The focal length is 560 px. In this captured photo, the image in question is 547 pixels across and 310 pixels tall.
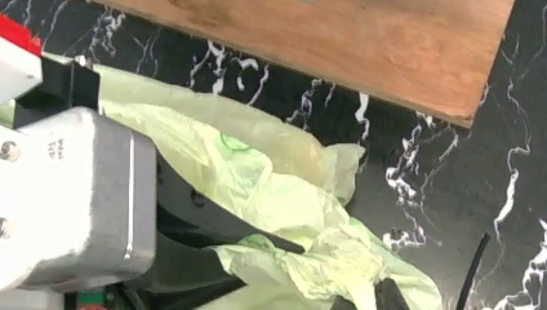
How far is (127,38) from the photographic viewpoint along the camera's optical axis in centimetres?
54.6

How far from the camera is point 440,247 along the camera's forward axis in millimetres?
435

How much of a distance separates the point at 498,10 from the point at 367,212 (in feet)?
0.715

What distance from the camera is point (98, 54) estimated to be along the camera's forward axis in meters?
0.544

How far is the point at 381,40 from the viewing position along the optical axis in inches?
19.51

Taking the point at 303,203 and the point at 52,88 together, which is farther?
the point at 303,203

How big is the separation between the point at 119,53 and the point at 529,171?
375mm

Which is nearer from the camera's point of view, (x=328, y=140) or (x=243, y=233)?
(x=243, y=233)

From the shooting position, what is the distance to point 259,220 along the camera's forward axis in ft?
0.939

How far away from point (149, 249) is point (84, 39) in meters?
0.436

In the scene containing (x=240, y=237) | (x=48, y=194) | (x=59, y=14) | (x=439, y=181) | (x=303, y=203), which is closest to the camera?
(x=48, y=194)

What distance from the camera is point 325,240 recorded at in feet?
0.927

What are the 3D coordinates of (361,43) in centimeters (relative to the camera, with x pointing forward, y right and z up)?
(49.8, 7.9, 9.7)

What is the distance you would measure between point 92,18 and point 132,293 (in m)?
0.401

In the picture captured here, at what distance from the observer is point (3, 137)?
15.9 cm

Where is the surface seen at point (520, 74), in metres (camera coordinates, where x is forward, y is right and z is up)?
(0.476, 0.219, 0.073)

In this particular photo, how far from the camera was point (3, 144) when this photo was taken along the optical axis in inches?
6.25

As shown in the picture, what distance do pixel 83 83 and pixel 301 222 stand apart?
5.92 inches

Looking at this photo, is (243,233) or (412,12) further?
(412,12)

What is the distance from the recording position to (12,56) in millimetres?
150

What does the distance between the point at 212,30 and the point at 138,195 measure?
1.271 ft

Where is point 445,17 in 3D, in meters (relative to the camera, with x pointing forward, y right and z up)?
(0.494, 0.154, 0.123)

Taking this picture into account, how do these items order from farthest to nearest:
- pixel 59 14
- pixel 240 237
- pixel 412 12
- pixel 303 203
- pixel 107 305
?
pixel 59 14
pixel 412 12
pixel 303 203
pixel 240 237
pixel 107 305
